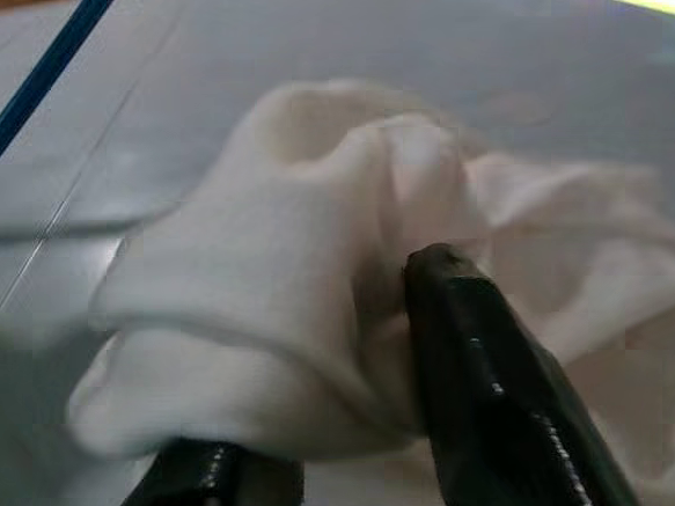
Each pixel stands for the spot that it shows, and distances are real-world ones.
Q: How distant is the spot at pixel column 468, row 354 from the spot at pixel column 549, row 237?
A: 7.0 centimetres
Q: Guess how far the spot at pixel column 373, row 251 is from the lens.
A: 8.1 centimetres
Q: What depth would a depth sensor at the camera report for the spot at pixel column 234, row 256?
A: 6.6 centimetres
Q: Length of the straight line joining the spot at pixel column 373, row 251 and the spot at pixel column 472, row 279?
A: 1.7 centimetres
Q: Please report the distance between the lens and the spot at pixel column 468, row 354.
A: 6.3 centimetres
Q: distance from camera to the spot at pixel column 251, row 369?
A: 5.9 centimetres
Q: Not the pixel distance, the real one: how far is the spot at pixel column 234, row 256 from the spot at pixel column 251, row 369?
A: 1.6 centimetres
